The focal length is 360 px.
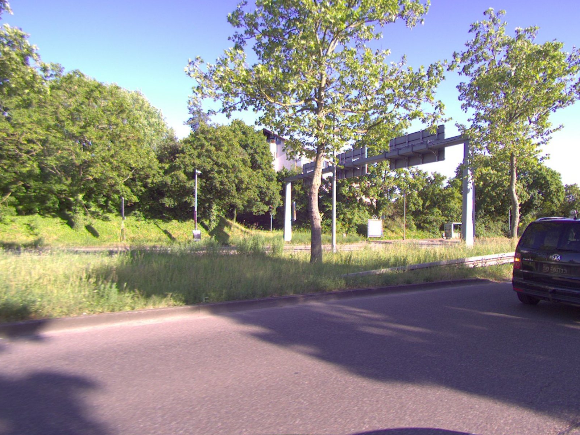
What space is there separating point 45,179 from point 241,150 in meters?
18.3

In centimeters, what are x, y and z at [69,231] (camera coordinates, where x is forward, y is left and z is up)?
(2896, 1771, -105)

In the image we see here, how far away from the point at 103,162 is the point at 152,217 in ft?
25.3

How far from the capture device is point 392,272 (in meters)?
7.95

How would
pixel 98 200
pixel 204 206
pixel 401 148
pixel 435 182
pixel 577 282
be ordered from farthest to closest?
pixel 435 182, pixel 204 206, pixel 98 200, pixel 401 148, pixel 577 282

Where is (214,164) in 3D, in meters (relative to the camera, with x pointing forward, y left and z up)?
(32.09, 6.75, 4.55)

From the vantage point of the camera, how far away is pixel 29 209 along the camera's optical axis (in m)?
29.8

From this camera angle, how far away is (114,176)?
89.8ft

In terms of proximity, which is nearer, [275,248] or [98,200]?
[275,248]

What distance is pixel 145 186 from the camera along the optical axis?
33.6 m

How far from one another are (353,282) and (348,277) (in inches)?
5.5

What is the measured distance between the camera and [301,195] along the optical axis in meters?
49.6

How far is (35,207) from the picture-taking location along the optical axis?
98.5ft

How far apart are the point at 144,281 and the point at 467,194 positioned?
16.8 m

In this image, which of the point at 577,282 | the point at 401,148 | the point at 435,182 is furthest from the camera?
the point at 435,182

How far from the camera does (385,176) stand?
145 ft

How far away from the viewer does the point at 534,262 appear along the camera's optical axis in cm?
543

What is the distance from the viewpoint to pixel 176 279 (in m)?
7.23

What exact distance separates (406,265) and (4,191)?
107ft

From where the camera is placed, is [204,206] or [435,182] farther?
[435,182]

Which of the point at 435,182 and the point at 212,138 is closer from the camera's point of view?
the point at 212,138

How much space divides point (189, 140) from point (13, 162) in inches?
575

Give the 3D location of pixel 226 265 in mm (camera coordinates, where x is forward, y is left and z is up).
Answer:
(8841, 1576, -1152)
